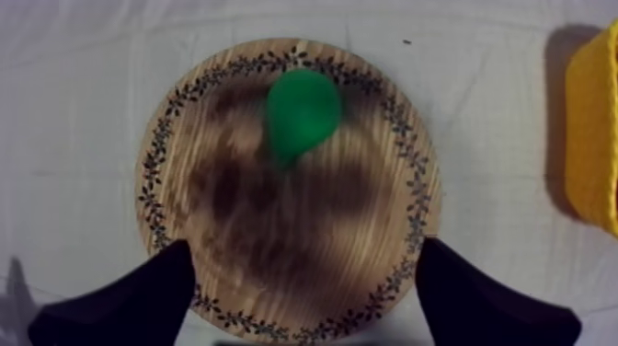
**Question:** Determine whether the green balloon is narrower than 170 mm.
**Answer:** yes

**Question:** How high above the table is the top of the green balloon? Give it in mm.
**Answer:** 60 mm

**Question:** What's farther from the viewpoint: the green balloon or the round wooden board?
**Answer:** the round wooden board

